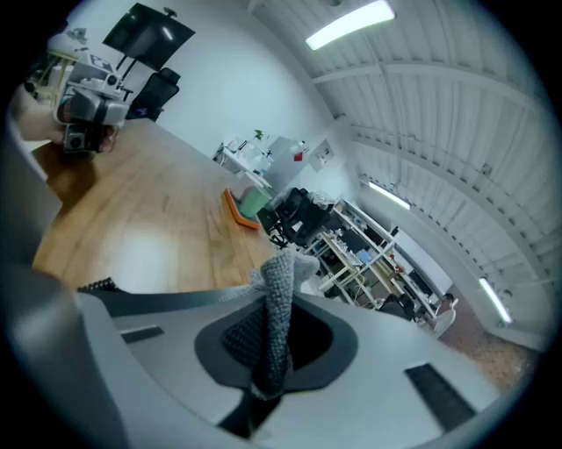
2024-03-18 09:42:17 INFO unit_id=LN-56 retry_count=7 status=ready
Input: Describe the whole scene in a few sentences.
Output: A wide, tilted view shows a wooden tabletop in a large workshop-like room with a white ribbed ceiling and bright strip lights. A green item and an orange item sit near the table's edge, and a hand with a grey device is at the left. Farther back are shelves, dark chairs and a wall-side screen, while parts of a gripper fill the foreground.
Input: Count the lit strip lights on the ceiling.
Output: Three strip lights
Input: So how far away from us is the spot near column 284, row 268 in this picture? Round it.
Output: 0.1 m or so.
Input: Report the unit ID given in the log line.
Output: The unit ID is LN-56.
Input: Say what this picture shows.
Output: A fisheye view from a gripper shows a wooden table in a bright room with shelving, chairs and a dark screen in the background.
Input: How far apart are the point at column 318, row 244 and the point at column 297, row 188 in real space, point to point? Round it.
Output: Estimated: 1.5 m.
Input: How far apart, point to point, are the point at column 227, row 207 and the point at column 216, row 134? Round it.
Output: Just about 2.0 m.
